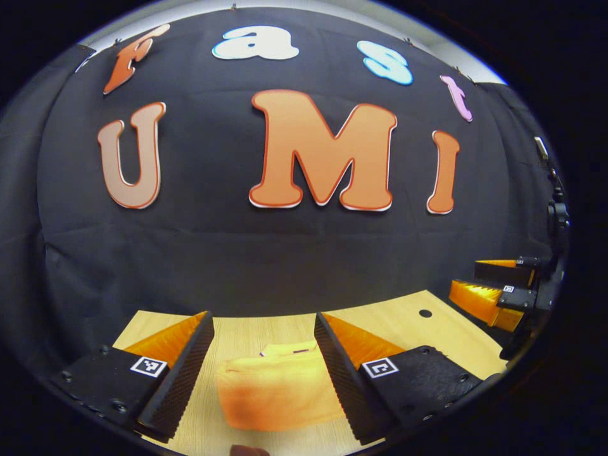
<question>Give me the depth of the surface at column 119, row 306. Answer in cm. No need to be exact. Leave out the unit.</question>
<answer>44</answer>
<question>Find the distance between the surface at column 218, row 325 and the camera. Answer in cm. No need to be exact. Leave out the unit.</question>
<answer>51</answer>
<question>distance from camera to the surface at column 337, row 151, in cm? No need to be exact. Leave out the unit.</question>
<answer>47</answer>
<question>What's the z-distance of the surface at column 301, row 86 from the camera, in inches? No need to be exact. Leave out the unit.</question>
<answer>16</answer>
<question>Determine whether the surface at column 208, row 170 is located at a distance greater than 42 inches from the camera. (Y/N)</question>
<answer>N</answer>
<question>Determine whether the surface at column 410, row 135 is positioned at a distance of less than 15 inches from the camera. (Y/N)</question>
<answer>N</answer>
